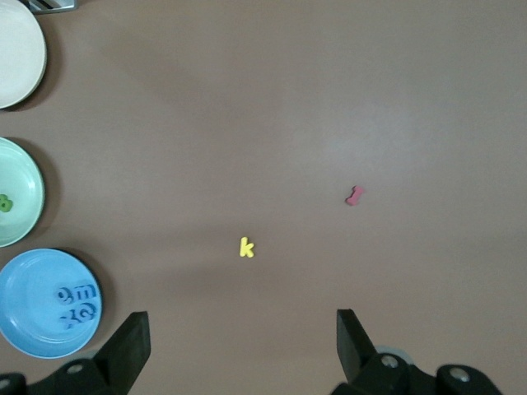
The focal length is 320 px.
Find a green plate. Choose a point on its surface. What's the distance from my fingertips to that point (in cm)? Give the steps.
Where the fingertips would meet: pixel (244, 314), depth ≈ 16.4 cm
Green plate: pixel (20, 178), depth ≈ 57.7 cm
Ahead = object depth - fingertip depth = 57.7 - 16.4 = 41.3 cm
Right of the fingertips ≈ -43.6 cm
Down from the fingertips ≈ -9.6 cm
Distance = √(ahead² + right² + down²) = √(41.3² + (-43.6)² + (-9.6)²) = 60.8 cm
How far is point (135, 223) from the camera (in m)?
0.571
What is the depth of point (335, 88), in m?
0.534
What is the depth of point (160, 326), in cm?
57.9
